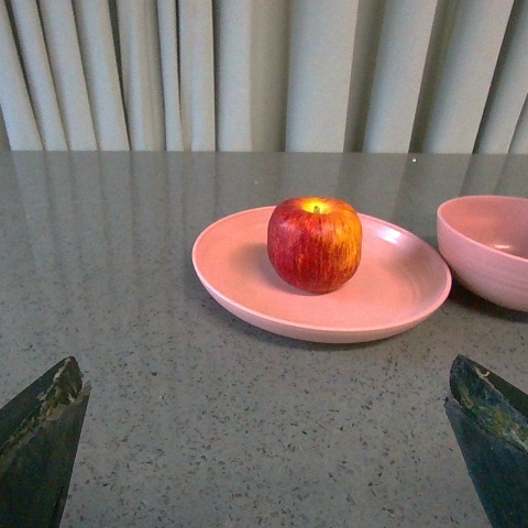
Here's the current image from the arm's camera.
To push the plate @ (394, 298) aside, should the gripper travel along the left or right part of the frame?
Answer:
right
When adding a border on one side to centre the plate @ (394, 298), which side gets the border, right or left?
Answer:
right
